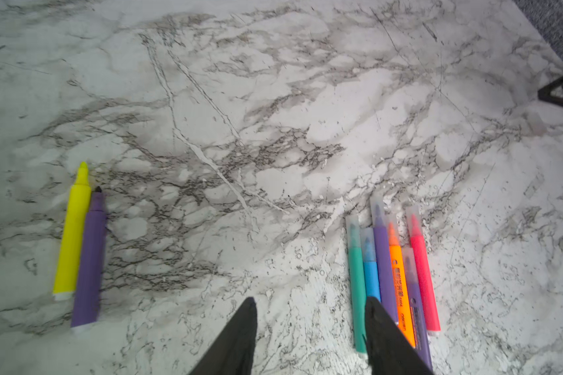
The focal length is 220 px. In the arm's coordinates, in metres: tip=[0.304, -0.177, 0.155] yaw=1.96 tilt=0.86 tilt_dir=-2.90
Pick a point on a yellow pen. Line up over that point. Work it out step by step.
Yellow pen: at (82, 190)
Going straight down, the gripper lands at: (284, 289)
Offset right in the image ≈ -0.203 m
Offset up in the image ≈ 0.085 m
Image right, in the arm's axes = (cos(yaw), sin(yaw)) = (cos(1.96), sin(1.96)) = (-0.379, 0.925)
Image up, in the arm's axes = (-sin(yaw), cos(yaw)) = (-0.925, -0.379)
Move = offset right × image right + offset up × image up = -0.203 × (-0.379, 0.925) + 0.085 × (-0.925, -0.379) = (-0.002, -0.220) m
New position = tip + move = (0.304, -0.177) + (-0.002, -0.220) = (0.302, -0.397) m
Length of the move = √((-0.002)² + (-0.220)²) = 0.220 m
Lined up to begin with (within 0.02 m)? 0.220 ≥ 0.02, so no
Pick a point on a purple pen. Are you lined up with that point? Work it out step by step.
Purple pen: at (90, 266)
Going straight down, the gripper lands at: (284, 289)
Offset right in the image ≈ -0.175 m
Offset up in the image ≈ 0.020 m
Image right, in the arm's axes = (cos(yaw), sin(yaw)) = (cos(1.96), sin(1.96)) = (-0.379, 0.925)
Image up, in the arm's axes = (-sin(yaw), cos(yaw)) = (-0.925, -0.379)
Move = offset right × image right + offset up × image up = -0.175 × (-0.379, 0.925) + 0.020 × (-0.925, -0.379) = (0.048, -0.169) m
New position = tip + move = (0.304, -0.177) + (0.048, -0.169) = (0.352, -0.346) m
Length of the move = √(0.048² + (-0.169)²) = 0.176 m
Lined up (within 0.02 m)? 0.176 ≥ 0.02, so no
